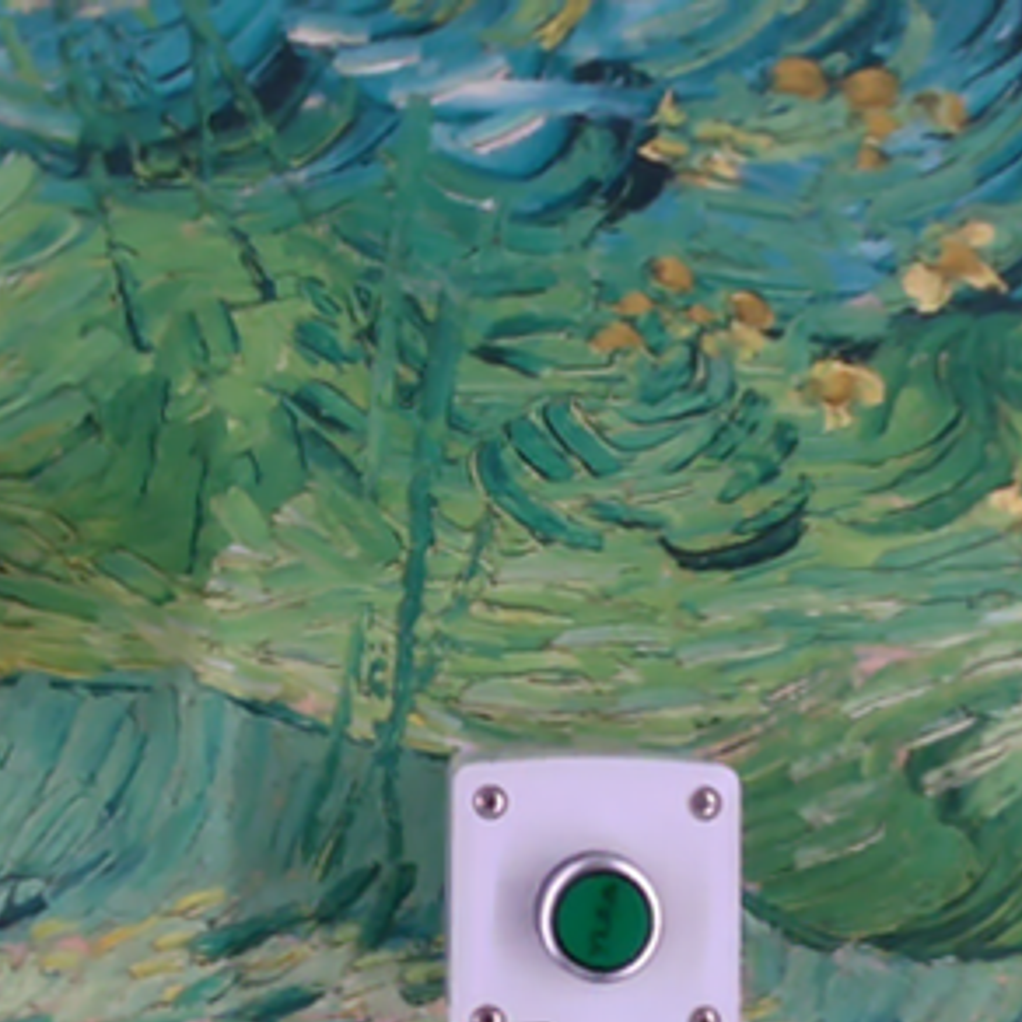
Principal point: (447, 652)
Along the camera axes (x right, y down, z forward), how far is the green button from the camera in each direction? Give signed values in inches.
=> (1.4, 2.4, 14.6)
